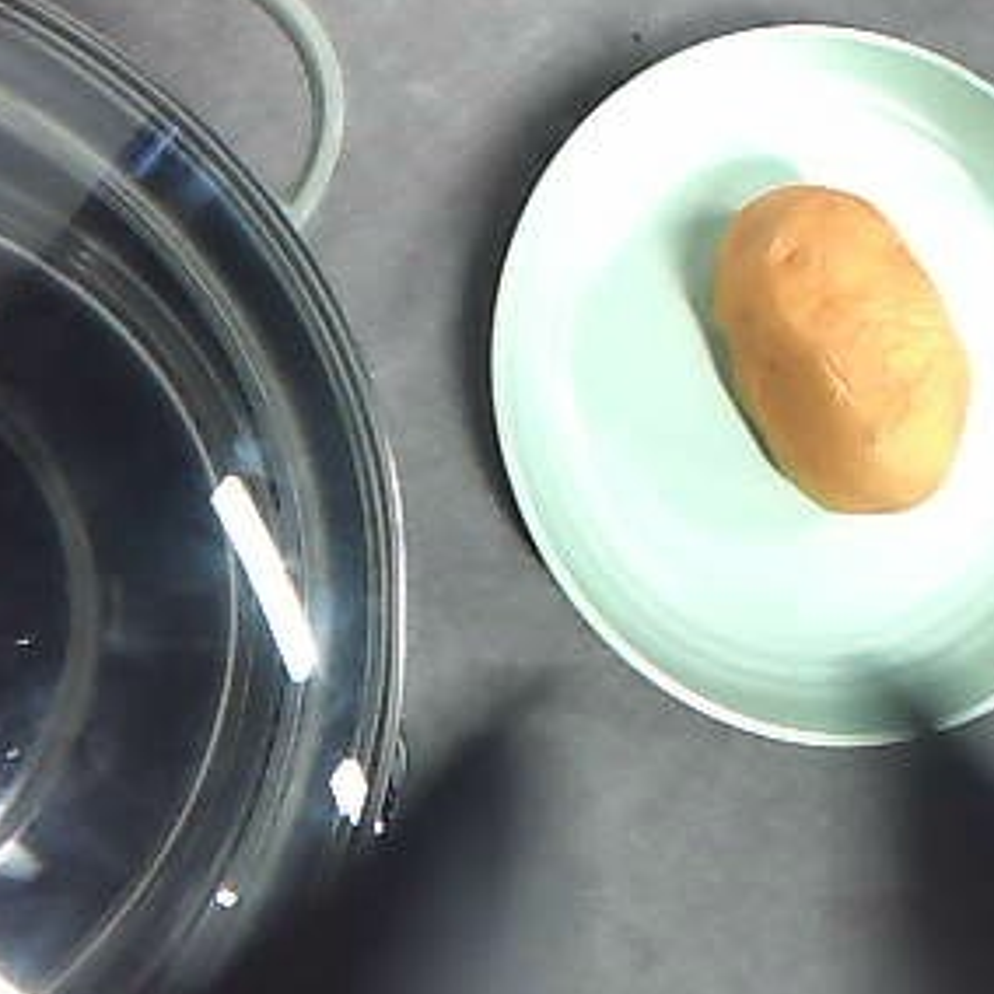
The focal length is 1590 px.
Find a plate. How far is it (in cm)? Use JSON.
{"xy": [621, 498], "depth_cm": 44.1}
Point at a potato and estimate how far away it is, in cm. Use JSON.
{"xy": [845, 348], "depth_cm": 41.5}
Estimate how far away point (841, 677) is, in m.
0.45
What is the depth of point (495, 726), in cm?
42.2
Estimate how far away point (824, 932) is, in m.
0.44
